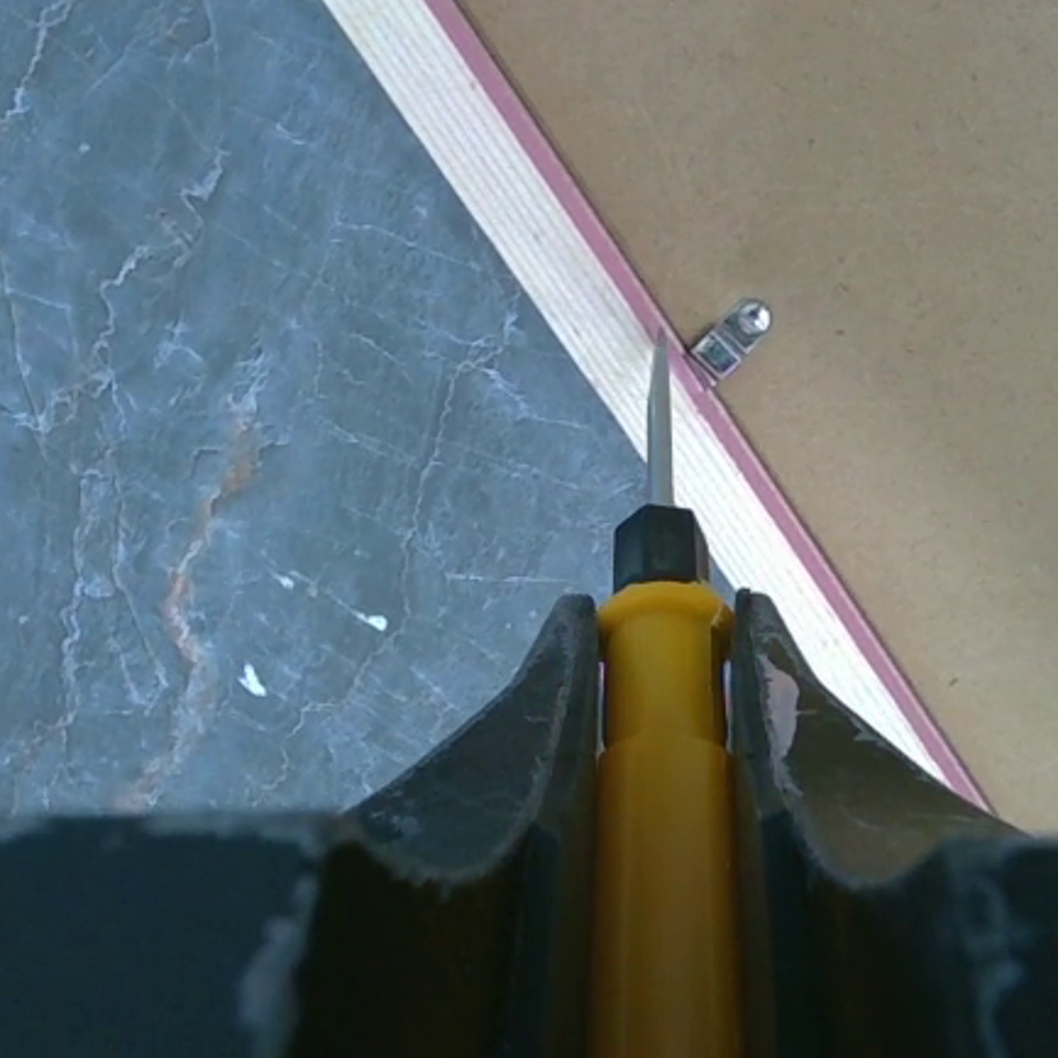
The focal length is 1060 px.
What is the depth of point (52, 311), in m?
0.239
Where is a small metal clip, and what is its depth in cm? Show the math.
Pixel: (734, 333)
Edge pixels: (704, 367), (764, 306)
Span in the image = √((764 - 704)² + (367 - 306)²) = 86 px
Actual span ≈ 1.6 cm
Depth = focal length × actual span / span in the image = 1060 × 1.6 / 86 = 19.7 cm
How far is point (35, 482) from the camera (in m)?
0.265
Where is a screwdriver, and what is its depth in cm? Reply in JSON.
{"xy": [663, 1015], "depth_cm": 8.5}
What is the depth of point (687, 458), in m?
0.204
